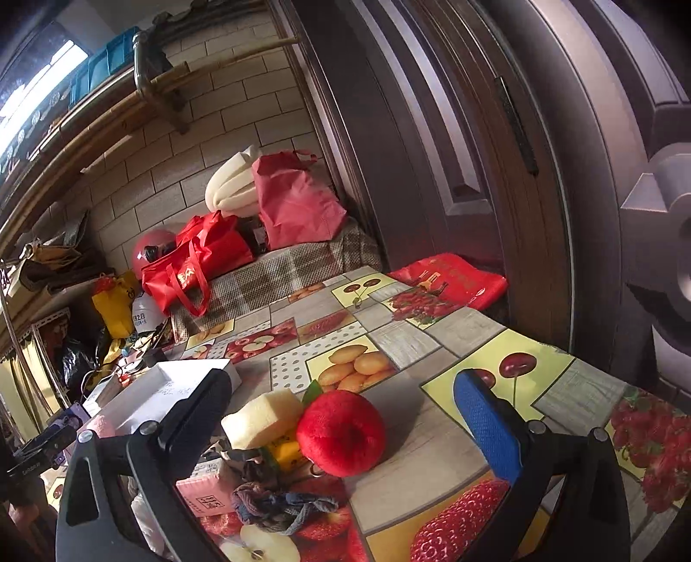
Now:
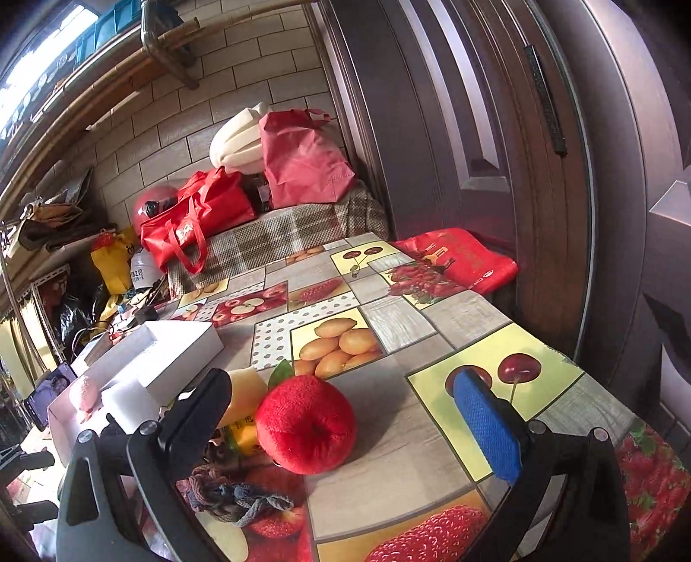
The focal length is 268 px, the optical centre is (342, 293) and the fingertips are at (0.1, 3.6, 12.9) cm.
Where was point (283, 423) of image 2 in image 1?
[326, 429]
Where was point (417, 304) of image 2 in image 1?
[420, 325]
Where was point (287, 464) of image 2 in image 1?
[331, 467]
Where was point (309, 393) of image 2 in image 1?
[345, 402]
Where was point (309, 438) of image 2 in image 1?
[348, 442]
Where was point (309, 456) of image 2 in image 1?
[349, 458]
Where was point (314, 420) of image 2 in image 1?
[351, 425]
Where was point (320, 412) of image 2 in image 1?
[356, 418]
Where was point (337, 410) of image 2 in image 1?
[369, 416]
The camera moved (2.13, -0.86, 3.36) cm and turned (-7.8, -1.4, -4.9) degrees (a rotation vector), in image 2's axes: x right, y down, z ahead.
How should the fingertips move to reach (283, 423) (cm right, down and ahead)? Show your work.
In image 1: (326, 429)
Lens distortion: too large to triangulate
Depth: about 14.2 cm
Right of the camera: about -3.5 cm
Down from the camera: about 7.6 cm
Offset = (right, down, depth) - fingertips = (-3.5, 7.6, 14.2) - (0.1, 3.6, 12.9) = (-3.6, 4.0, 1.3) cm
Would the fingertips close on that exact spot? no
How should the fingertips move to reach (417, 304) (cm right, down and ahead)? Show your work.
In image 1: (420, 325)
Lens distortion: small
Without the rotation = (420, 325) rotated by (7.8, 1.4, 4.9) degrees = (425, 295)
Disparity in y = 295 - 304 = -9 px, too small to triangulate
Depth: about 32.4 cm
Right of the camera: about 9.4 cm
Down from the camera: about 1.4 cm
Offset = (right, down, depth) - fingertips = (9.4, 1.4, 32.4) - (0.1, 3.6, 12.9) = (9.3, -2.2, 19.5) cm
Would the fingertips close on that exact spot? no
